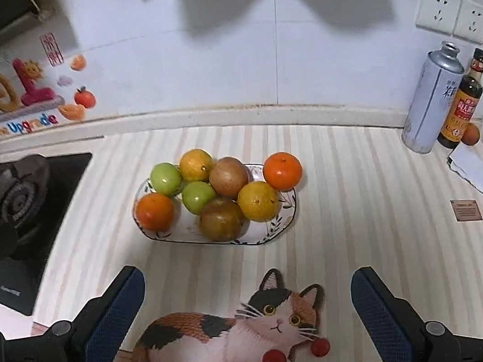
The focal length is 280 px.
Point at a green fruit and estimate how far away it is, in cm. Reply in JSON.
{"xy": [196, 194], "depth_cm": 43.7}
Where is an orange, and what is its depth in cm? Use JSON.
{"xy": [282, 167], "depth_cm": 42.6}
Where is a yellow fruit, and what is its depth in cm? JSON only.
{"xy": [257, 196], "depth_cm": 41.2}
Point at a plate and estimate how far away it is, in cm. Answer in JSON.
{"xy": [184, 231], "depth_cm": 44.9}
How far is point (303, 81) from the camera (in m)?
0.521
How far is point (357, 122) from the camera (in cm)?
57.9
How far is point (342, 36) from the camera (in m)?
0.432
